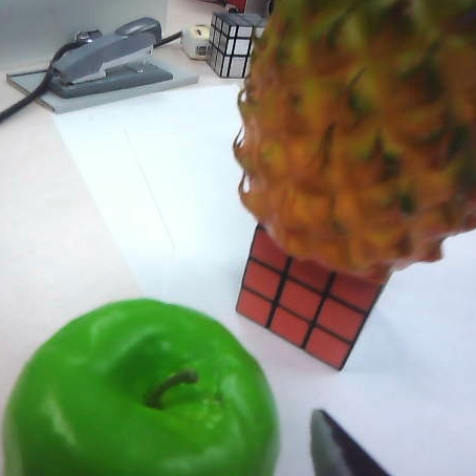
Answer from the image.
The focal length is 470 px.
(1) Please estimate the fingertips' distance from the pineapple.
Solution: About 106 mm.
